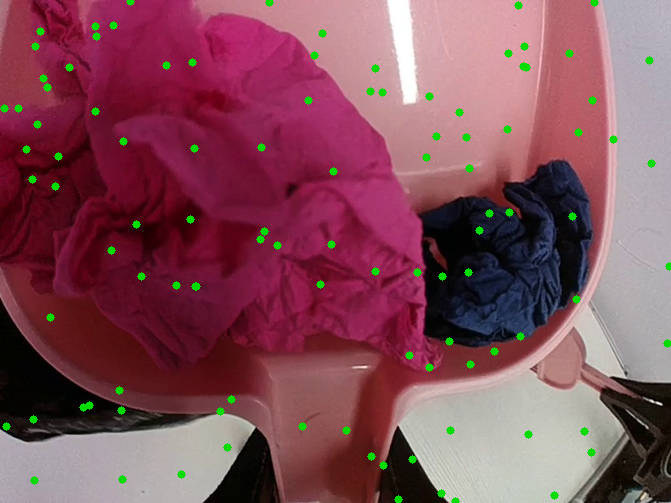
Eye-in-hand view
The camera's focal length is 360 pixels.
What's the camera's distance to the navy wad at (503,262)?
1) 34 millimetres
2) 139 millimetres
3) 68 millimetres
3

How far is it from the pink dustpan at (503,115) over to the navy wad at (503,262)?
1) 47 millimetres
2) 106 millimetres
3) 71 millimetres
1

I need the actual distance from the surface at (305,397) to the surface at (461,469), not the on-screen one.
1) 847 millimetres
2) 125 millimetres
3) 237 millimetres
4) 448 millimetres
4

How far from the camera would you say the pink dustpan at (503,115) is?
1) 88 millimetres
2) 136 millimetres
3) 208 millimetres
1

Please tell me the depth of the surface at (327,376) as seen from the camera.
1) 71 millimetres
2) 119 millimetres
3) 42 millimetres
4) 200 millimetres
1

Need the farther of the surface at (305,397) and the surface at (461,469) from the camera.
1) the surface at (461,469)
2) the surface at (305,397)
1

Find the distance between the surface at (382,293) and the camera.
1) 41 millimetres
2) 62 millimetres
2

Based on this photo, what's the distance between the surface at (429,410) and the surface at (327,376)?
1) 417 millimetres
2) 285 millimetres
1

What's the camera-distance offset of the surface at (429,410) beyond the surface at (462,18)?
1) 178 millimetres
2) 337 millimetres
2

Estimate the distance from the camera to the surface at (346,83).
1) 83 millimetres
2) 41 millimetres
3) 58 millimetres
1

